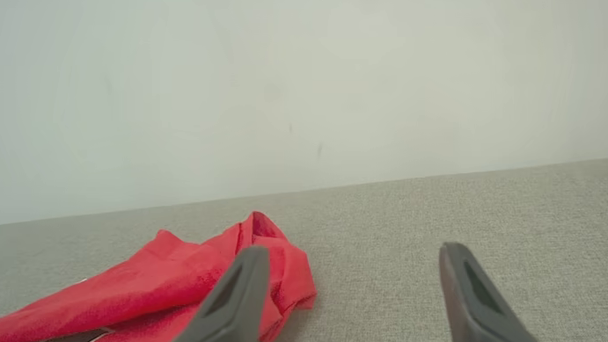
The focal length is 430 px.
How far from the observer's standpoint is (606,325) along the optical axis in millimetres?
196

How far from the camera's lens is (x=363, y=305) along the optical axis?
10.02 inches

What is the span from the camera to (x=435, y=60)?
54.7 centimetres

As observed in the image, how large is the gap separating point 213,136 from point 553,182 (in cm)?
45.5

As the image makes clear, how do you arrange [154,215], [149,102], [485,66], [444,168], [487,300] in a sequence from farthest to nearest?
[149,102] → [444,168] → [485,66] → [154,215] → [487,300]

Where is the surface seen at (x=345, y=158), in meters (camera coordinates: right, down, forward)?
(0.060, -0.018, 0.614)

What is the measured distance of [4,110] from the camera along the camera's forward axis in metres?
0.707

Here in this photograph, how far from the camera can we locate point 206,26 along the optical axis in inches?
23.66

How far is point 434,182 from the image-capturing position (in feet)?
1.389

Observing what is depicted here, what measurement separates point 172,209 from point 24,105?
0.359 m

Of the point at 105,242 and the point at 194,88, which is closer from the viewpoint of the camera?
the point at 105,242

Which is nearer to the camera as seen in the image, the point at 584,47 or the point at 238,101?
the point at 584,47

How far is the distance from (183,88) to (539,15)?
1.518 ft

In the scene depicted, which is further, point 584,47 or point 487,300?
point 584,47

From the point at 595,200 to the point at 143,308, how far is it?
1.097 ft

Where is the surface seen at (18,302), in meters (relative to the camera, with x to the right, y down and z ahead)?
(-0.223, 0.104, 0.355)

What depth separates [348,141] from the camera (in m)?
0.604

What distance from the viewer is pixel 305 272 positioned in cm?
25.4

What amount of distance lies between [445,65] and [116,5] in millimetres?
424

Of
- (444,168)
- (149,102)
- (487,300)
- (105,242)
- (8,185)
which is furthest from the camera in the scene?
(8,185)

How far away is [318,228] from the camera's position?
0.367 metres

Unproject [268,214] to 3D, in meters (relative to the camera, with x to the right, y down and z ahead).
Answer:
(-0.032, 0.041, 0.419)

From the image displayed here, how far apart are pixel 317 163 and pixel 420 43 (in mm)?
207
